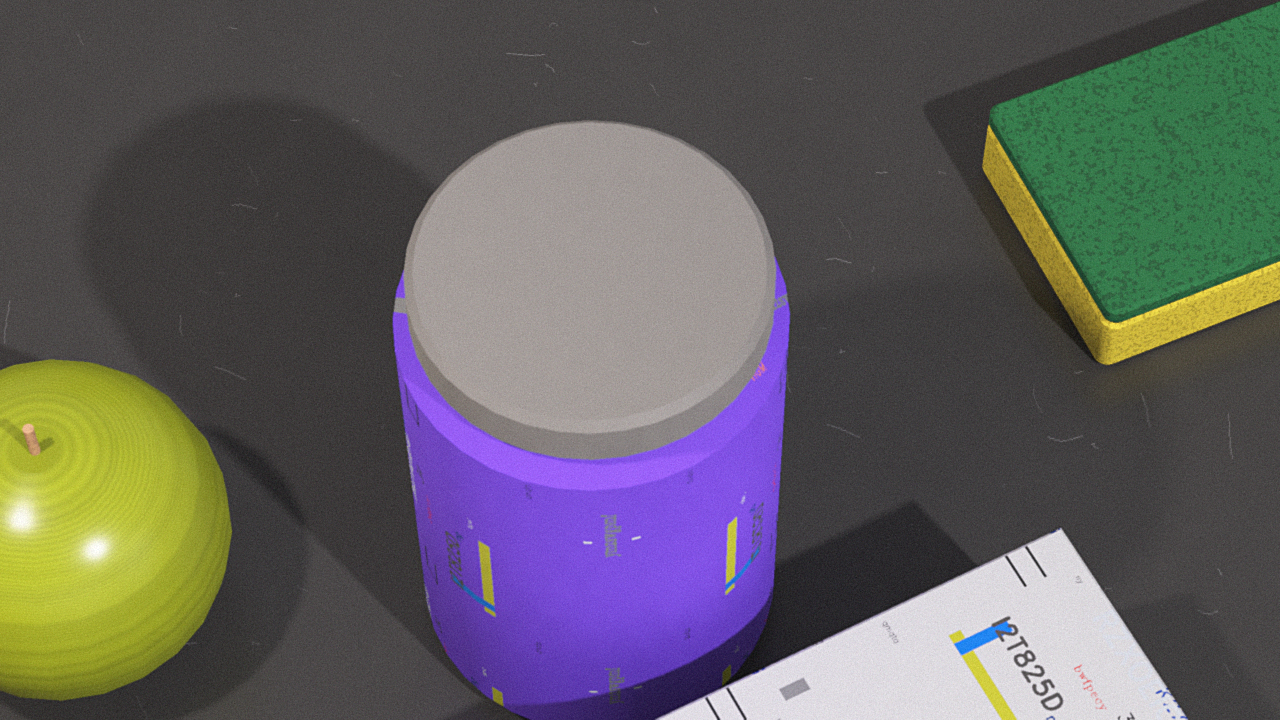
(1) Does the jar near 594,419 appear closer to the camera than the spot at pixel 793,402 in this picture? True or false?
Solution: True.
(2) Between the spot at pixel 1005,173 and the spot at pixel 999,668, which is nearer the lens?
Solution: The spot at pixel 999,668.
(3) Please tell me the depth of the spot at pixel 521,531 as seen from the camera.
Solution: Around 0.744m.
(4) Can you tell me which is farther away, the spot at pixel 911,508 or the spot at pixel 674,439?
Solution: The spot at pixel 911,508.
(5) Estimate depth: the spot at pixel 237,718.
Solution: Around 0.834m.
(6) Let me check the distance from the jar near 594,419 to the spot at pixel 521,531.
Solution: Around 0.046m.
